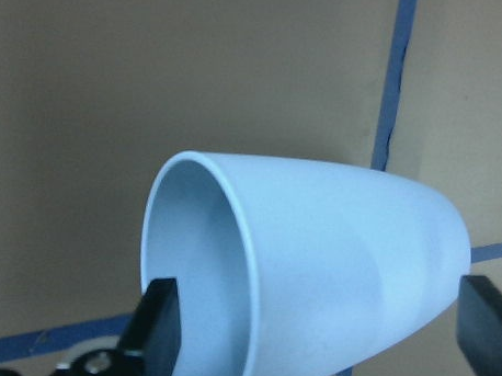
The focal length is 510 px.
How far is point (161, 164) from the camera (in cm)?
18.5
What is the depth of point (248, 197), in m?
0.133
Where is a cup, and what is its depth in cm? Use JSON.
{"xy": [308, 264], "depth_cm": 13.5}
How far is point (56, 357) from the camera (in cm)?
18.7
